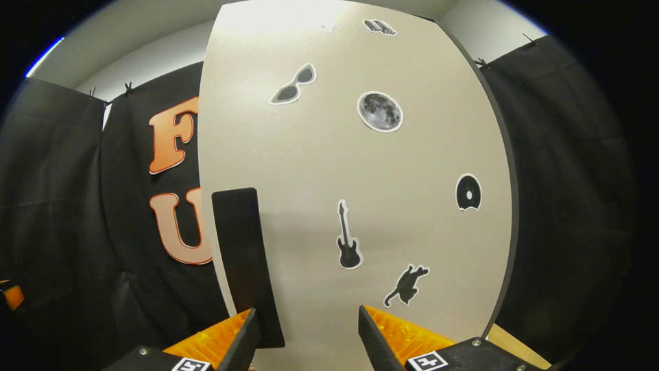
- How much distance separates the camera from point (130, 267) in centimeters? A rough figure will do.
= 66
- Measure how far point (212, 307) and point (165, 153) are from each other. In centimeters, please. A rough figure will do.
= 88
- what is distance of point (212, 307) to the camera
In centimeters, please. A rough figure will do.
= 79
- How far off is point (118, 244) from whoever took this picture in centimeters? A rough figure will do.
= 65
